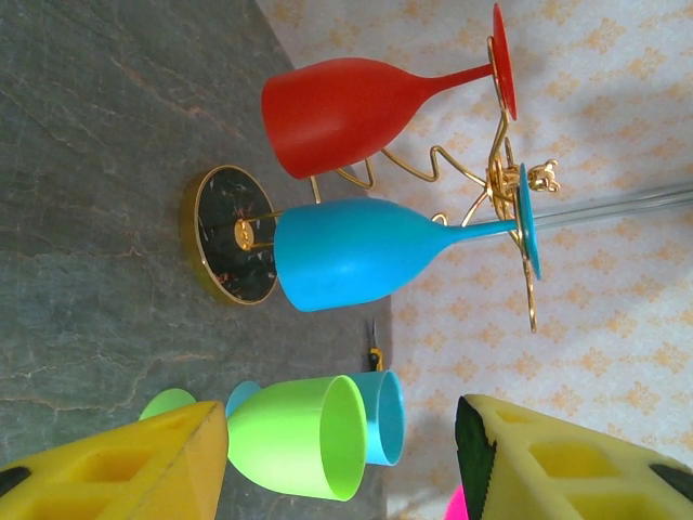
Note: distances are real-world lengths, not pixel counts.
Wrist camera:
the spot at pixel (527, 225) ↔ the spot at pixel (74, 362) distance: 32 centimeters
the spot at pixel (147, 34) observed depth: 41 centimeters
depth reading for the spot at pixel (20, 443): 26 centimeters
lens-to-spot at pixel (335, 472) distance: 32 centimeters
the spot at pixel (231, 236)/the spot at pixel (340, 296) closer to camera: The spot at pixel (340, 296)
sensor-to-spot at pixel (527, 225) distance: 25 centimeters
the spot at pixel (147, 34) → the spot at pixel (335, 472) length: 43 centimeters
the spot at pixel (231, 236) to the spot at pixel (20, 443) straight line: 25 centimeters
